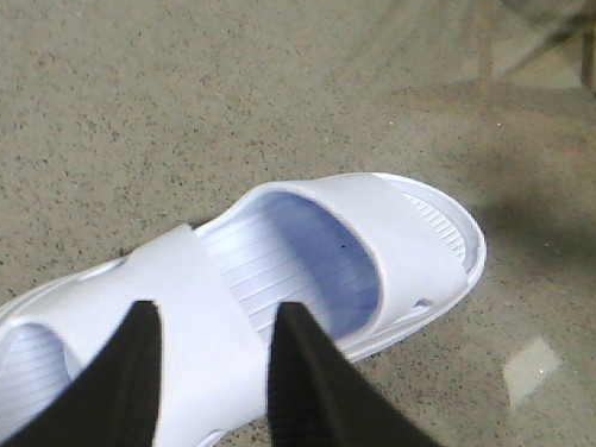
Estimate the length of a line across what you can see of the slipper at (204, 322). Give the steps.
True size ≈ 9.2 cm
Endpoints: (164, 234), (250, 420)
Size in the image = √((250 − 164)² + (420 − 234)²) = 205 px
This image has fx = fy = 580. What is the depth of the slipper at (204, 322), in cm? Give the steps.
Depth = focal length × true size / size in the image = 580 × 9.2 / 205 = 26.0 cm
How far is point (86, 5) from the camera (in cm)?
43.1
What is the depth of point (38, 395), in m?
0.24
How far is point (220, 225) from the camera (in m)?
0.30
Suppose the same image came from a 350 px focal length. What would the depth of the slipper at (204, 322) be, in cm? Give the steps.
Depth = focal length × true size / size in the image = 350 × 9.2 / 205 = 15.7 cm
